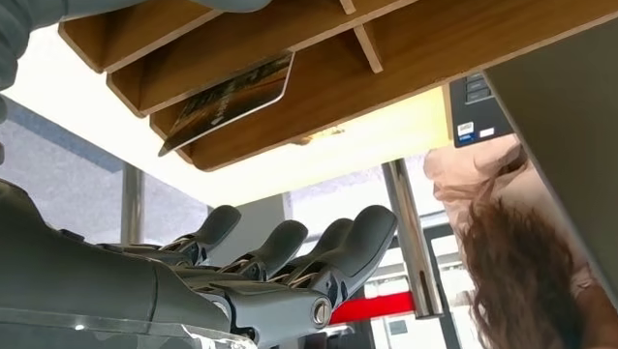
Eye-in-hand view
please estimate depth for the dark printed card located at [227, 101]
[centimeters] 14.9 cm.
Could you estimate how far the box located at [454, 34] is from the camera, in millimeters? 159 mm.
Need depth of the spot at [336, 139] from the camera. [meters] 0.465 m.
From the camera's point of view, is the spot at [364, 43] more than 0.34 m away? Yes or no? No.
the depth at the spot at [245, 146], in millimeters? 186 mm.
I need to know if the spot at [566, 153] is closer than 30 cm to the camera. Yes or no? Yes.
